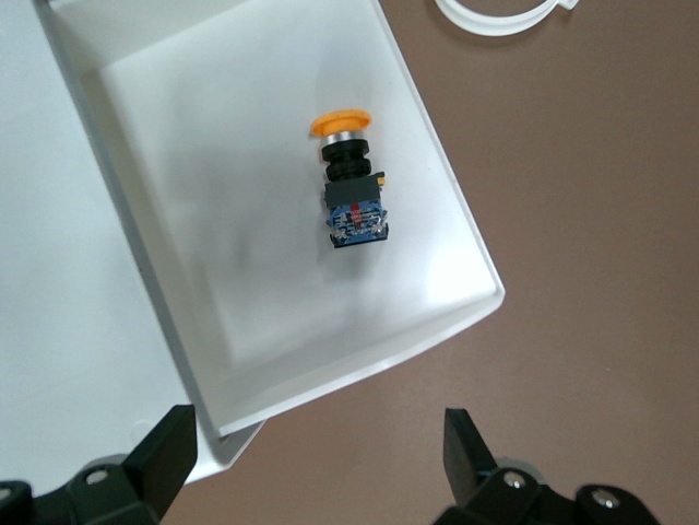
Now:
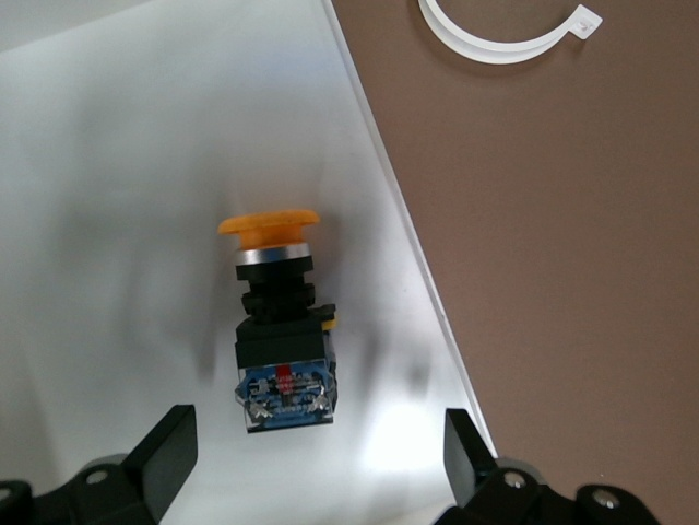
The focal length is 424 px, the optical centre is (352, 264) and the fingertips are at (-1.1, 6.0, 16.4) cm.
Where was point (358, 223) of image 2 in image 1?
[396, 128]
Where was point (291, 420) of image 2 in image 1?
[360, 238]
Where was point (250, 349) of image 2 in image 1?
[334, 195]
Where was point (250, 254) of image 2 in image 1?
[330, 137]
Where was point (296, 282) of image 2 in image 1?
[359, 155]
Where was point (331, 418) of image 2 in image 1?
[385, 237]
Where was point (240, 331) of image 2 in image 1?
[327, 185]
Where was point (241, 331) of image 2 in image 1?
[328, 185]
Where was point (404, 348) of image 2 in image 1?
[430, 206]
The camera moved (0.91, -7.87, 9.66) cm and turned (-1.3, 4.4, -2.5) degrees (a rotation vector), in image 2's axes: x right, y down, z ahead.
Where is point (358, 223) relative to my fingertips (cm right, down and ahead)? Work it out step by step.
In image 1: (396, 128)
Lens distortion: small
Without the rotation = (396, 128) rotated by (1.3, -4.4, 2.5) degrees = (370, 119)
Parallax in y = 119 - 223 = -104 px
Pixels from centre = 119 - 264 = -145 px
Depth = (focal length · move down - pixels from centre · move ahead) / parallax = (424 · (-7.87) - (-145) · 9.66) / (-104) = (-3336.88 - (-1400.7)) / (-104) = -1936.18 / (-104) = 18.6 cm
Right of the camera = (x - centre x) · depth / focal length = (358 - 352) · 18.6 / 424 = 0.3 cm
Down from the camera = (y - centre y) · depth / focal length = (223 - 264) · 18.6 / 424 = -1.8 cm
Offset = (right, down, depth) - fingertips = (0.3, -1.8, 18.6) - (-1.1, 6.0, 16.4) = (1.4, -7.8, 2.2) cm
Between the fingers? no
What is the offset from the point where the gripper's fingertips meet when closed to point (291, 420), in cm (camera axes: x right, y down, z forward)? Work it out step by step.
In image 1: (360, 238)
Lens distortion: small
Without the rotation = (360, 238) rotated by (1.3, -4.4, 2.5) degrees = (329, 228)
Parallax in y = 228 - 420 = -192 px
Pixels from centre = 228 - 264 = -36 px
Depth = (focal length · move down - pixels from centre · move ahead) / parallax = (424 · (-7.87) - (-36) · 9.66) / (-192) = (-3336.88 - (-347.76)) / (-192) = -2989.12 / (-192) = 15.6 cm
Right of the camera = (x - centre x) · depth / focal length = (291 - 352) · 15.6 / 424 = -2.2 cm
Down from the camera = (y - centre y) · depth / focal length = (420 - 264) · 15.6 / 424 = 5.7 cm
Offset = (right, down, depth) - fingertips = (-2.2, 5.7, 15.6) - (-1.1, 6.0, 16.4) = (-1.1, -0.3, -0.8) cm
Between the fingers? yes
